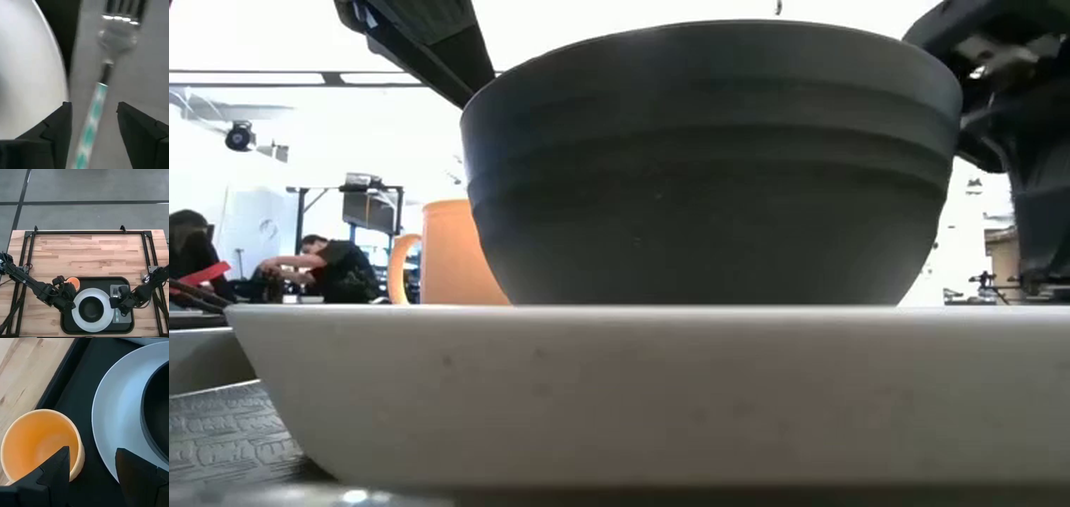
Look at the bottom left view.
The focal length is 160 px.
Measured left/right from the fingertips, the orange cup located at (34, 443) sits 7.7 cm left.
Measured along the approach axis, the fingertips are short of the orange cup located at (34, 443) by 12.4 cm.
